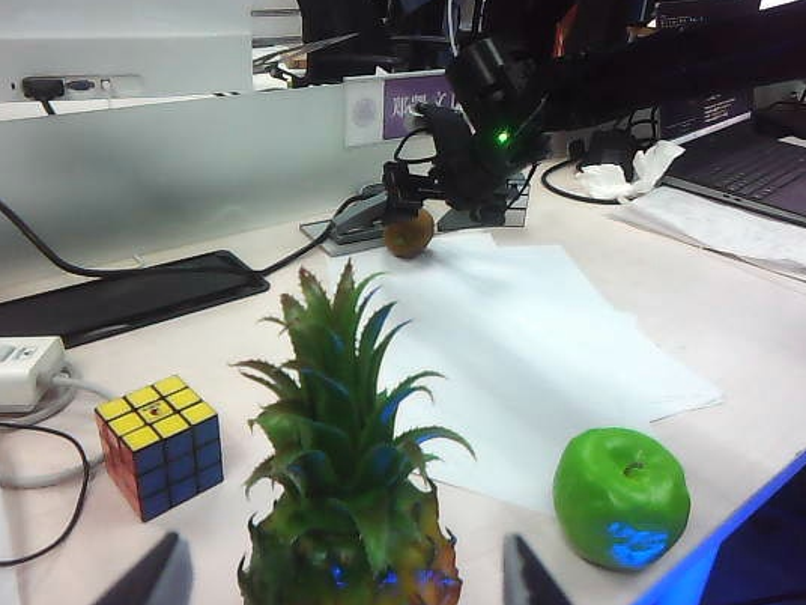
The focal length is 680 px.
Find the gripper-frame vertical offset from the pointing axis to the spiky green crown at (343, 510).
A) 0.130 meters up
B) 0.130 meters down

B

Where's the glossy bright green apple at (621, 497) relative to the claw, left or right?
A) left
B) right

B

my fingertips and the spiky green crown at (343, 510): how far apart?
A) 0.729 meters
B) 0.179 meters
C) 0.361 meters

B

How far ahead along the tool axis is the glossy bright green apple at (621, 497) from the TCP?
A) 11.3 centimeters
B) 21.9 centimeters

B

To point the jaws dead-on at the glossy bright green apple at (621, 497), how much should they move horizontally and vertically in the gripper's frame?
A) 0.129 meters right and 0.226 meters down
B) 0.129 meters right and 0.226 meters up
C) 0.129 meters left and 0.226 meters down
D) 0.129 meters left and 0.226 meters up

A

